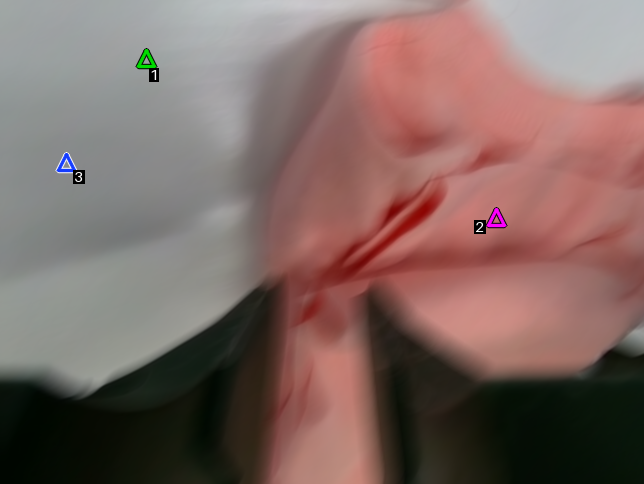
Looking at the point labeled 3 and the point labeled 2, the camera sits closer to the point labeled 3.
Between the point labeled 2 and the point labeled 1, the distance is 16.5 cm.
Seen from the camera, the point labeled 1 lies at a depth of 13.6 cm.
